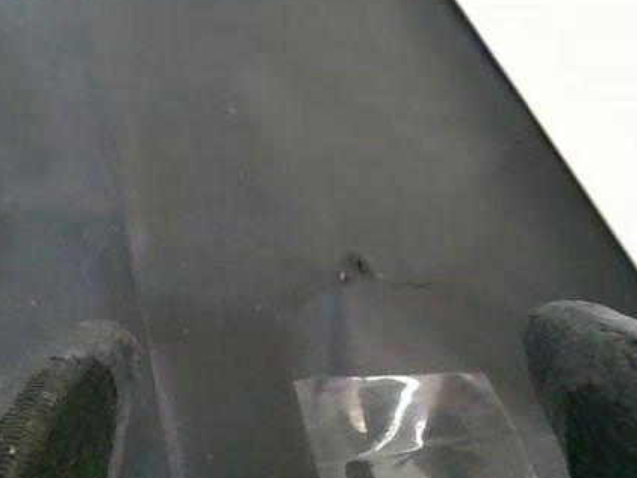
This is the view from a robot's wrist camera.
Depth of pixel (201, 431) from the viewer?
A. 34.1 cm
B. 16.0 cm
B
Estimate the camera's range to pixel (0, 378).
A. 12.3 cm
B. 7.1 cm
B
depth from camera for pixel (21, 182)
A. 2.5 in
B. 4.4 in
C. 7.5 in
C
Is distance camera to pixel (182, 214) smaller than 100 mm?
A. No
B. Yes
A
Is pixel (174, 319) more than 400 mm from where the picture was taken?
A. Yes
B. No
B
